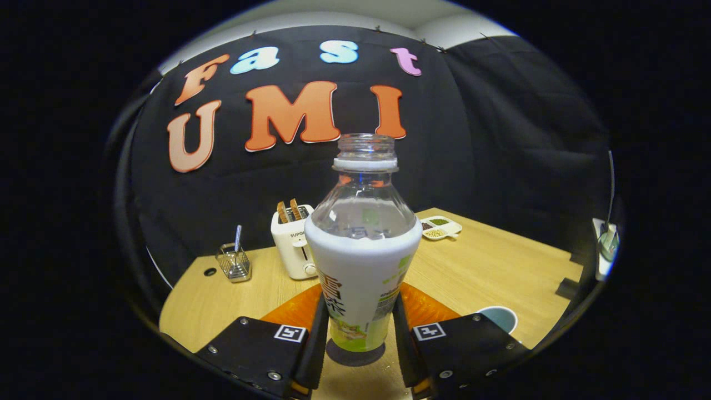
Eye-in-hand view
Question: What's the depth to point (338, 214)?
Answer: 3.2 inches

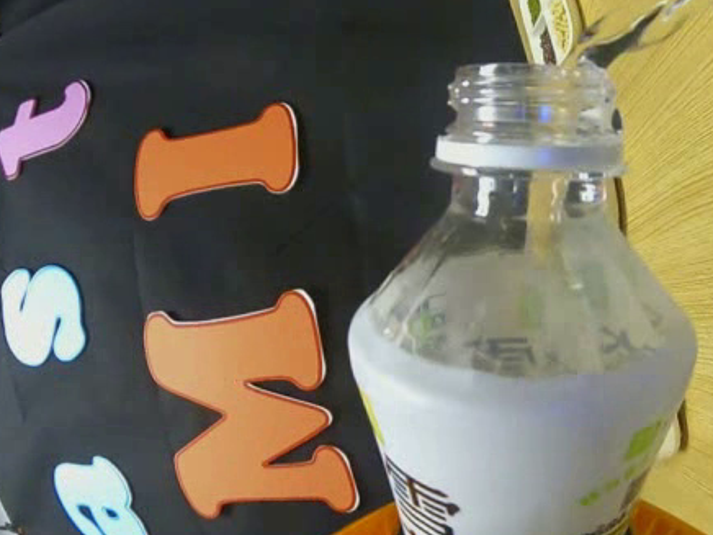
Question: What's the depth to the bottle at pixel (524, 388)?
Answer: 2.7 inches

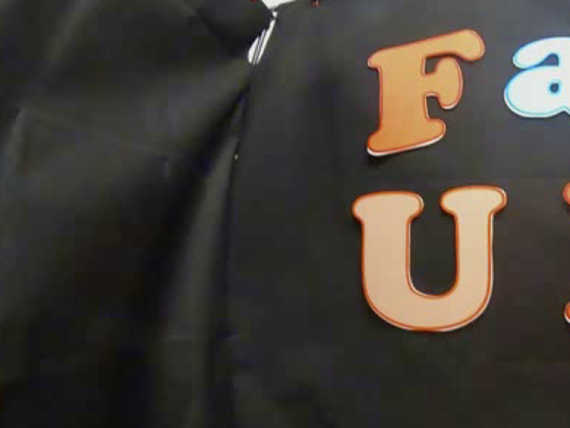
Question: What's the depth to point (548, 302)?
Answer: 28.2 inches

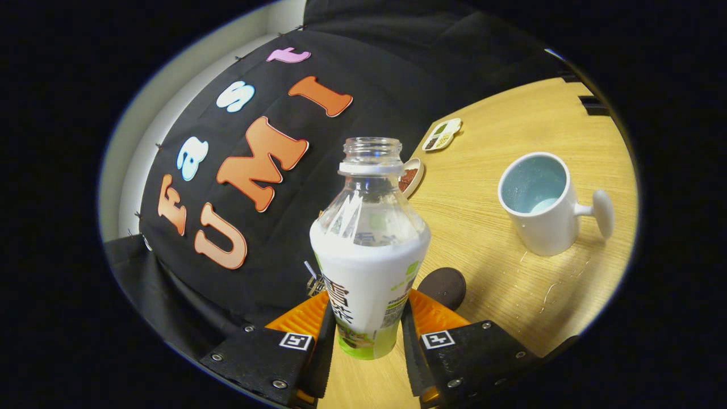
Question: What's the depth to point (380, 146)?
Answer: 3.1 inches

